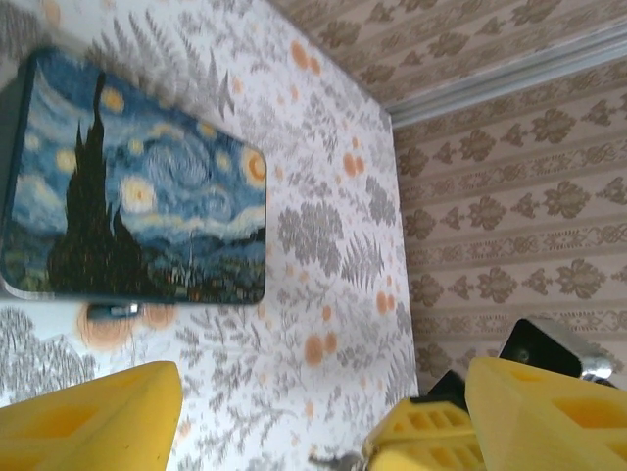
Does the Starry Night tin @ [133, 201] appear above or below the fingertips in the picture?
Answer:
Above
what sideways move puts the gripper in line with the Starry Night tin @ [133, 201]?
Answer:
Left 10.7 cm
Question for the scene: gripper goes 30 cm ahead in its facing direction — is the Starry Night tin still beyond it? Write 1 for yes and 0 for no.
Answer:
0
